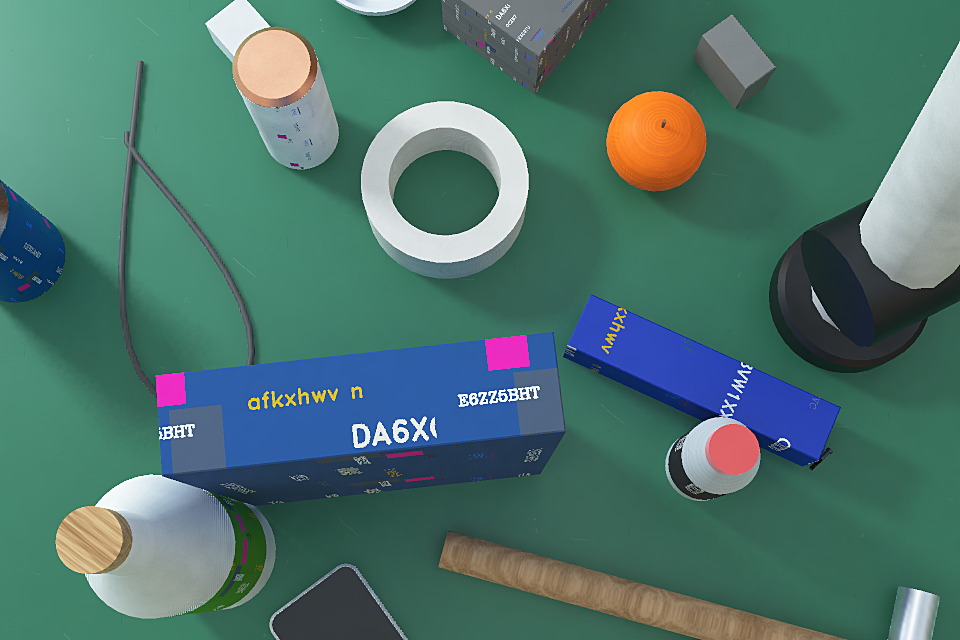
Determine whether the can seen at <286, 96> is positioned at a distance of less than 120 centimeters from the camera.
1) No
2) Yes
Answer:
2
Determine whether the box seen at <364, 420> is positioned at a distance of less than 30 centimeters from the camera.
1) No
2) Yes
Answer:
1
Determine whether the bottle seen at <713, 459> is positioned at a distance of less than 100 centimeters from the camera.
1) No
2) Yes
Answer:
2
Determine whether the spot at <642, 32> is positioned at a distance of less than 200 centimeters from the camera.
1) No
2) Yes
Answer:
2
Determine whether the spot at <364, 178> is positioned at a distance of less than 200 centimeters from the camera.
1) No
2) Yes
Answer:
2
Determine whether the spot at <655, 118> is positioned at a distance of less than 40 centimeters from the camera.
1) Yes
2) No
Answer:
2
